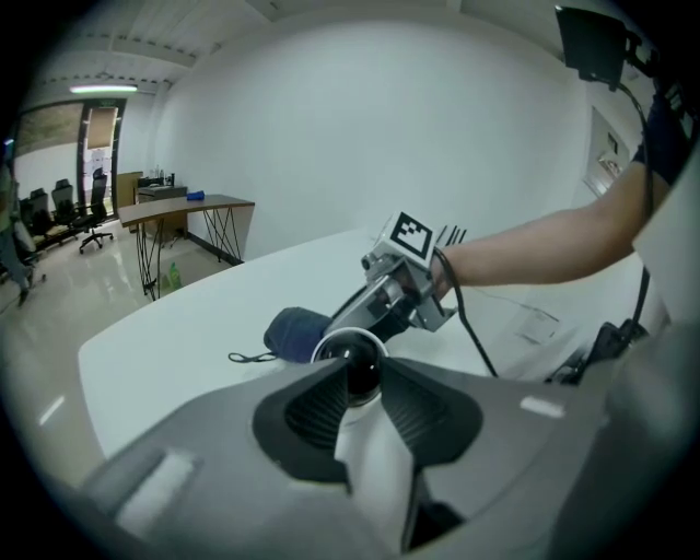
Input: Which has more distance from the camera: the surface at [269, 216] or the surface at [268, 294]? Answer in JSON.
Output: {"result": "surface at [269, 216]"}
Input: Which has more distance from the camera: the surface at [256, 308] or the surface at [312, 138]? Answer in JSON.
Output: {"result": "surface at [312, 138]"}
Input: Which has more distance from the camera: the surface at [486, 246] or the surface at [453, 226]? Answer in JSON.
Output: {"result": "surface at [453, 226]"}
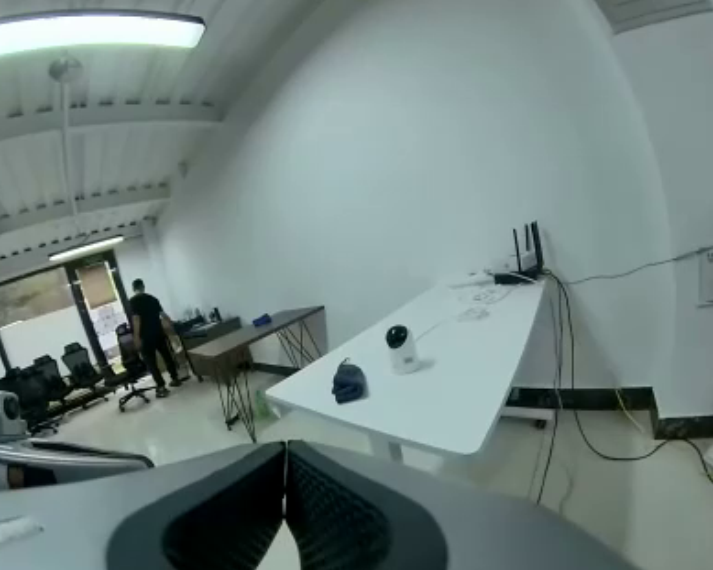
Input: Which has more distance from the camera: the surface at [127, 252] or the surface at [187, 336]? Answer in JSON.
Output: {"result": "surface at [127, 252]"}
Input: Which has more distance from the camera: the surface at [296, 383] or the surface at [202, 109]? Answer in JSON.
Output: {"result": "surface at [202, 109]"}
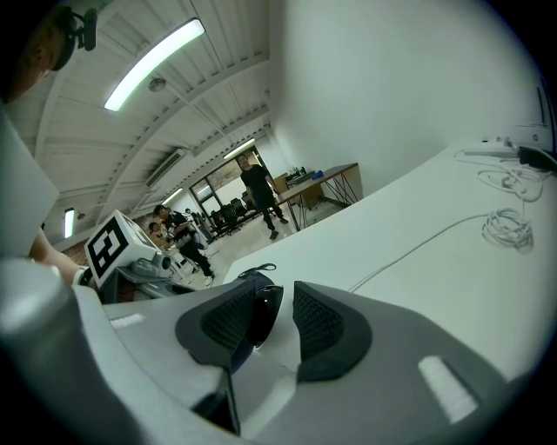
Input: Which has more distance from the camera: the surface at [352, 262] or the surface at [306, 311]? Answer in JSON.
Output: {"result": "surface at [352, 262]"}
Input: Which has more distance from the camera: the surface at [196, 179] or the surface at [296, 271]? Answer in JSON.
Output: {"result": "surface at [196, 179]"}
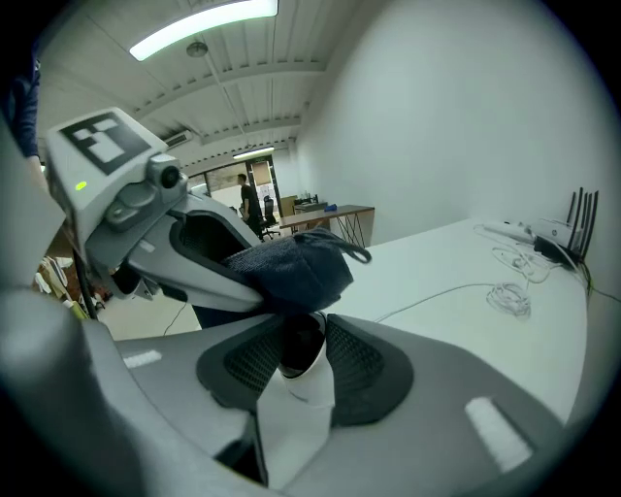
Input: Which has more distance from the camera: the surface at [254, 122] or the surface at [370, 146]? Answer in JSON.
Output: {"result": "surface at [254, 122]"}
Input: Which has more distance from the camera: the surface at [327, 114] or the surface at [318, 180]? Answer in JSON.
Output: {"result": "surface at [318, 180]"}
